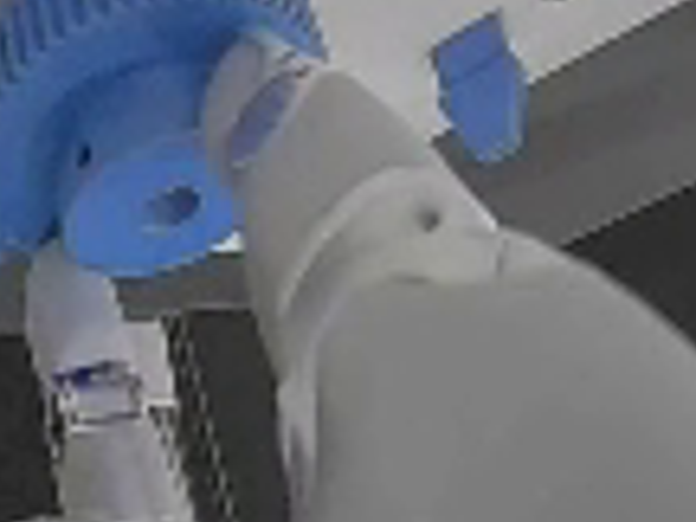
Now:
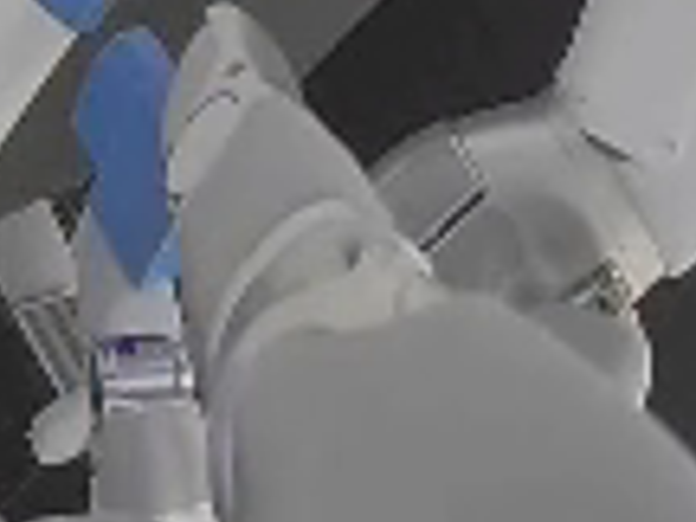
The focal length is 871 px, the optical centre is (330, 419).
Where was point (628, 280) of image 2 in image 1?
out of view
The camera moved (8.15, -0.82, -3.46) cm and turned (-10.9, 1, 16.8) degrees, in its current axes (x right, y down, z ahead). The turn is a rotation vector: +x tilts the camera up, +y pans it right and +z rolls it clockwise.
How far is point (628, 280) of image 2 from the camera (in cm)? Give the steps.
Match in image 1: out of view, so can't triangulate
Depth ≈ 24.8 cm
